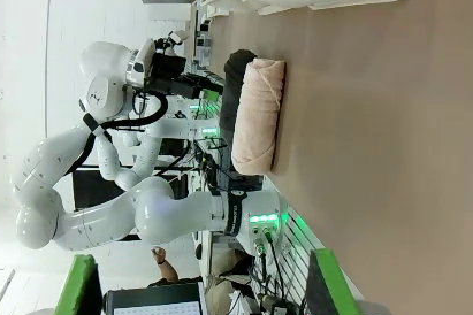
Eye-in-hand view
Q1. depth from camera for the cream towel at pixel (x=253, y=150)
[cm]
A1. I'd say 75.7 centimeters.

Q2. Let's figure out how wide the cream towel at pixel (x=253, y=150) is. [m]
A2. Maybe 0.071 meters.

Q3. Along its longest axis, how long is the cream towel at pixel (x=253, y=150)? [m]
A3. I'd put the cream towel at pixel (x=253, y=150) at 0.210 meters.

